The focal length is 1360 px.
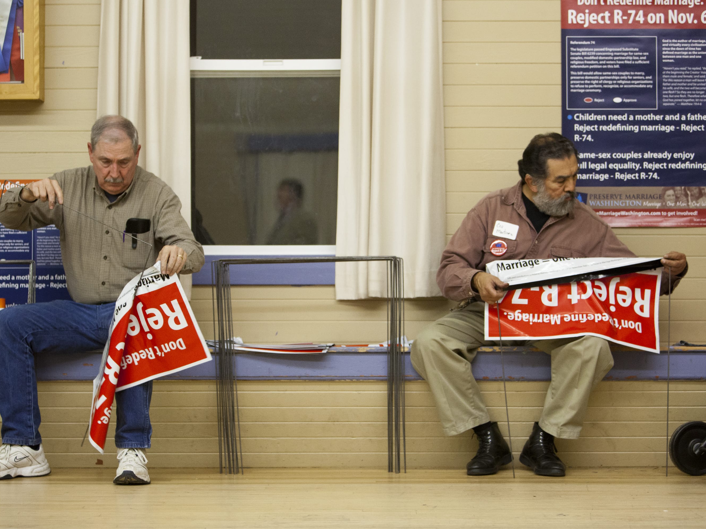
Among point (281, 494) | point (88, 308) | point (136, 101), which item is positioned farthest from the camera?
point (136, 101)

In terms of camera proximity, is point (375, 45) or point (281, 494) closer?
point (281, 494)

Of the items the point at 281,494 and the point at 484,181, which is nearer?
the point at 281,494

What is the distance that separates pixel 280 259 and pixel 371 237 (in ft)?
2.23

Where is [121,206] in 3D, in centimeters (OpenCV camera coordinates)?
(-87, -22, 506)

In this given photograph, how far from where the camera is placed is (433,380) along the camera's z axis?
4.83 metres

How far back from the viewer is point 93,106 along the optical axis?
606cm

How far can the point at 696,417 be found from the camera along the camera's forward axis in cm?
508

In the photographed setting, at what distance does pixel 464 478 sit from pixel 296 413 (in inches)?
31.1

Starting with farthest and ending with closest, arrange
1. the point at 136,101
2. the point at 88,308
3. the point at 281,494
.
the point at 136,101
the point at 88,308
the point at 281,494

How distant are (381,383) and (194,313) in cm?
99

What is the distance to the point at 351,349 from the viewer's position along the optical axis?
516cm

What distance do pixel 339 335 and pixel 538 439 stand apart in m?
1.46

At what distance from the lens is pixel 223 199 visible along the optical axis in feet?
20.3

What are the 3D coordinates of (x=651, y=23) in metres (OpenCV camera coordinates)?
(1.32, -1.06, 6.00)

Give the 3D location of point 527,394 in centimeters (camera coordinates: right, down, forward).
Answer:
(65, 48, 504)

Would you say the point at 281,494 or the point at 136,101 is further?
the point at 136,101

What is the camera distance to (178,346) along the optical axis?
4.65 meters

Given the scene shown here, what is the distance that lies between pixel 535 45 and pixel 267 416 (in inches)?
84.0

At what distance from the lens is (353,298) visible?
583 cm

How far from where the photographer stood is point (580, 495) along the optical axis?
4068mm

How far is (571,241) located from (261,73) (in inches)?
69.0

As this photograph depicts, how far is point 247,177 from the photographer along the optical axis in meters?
6.19
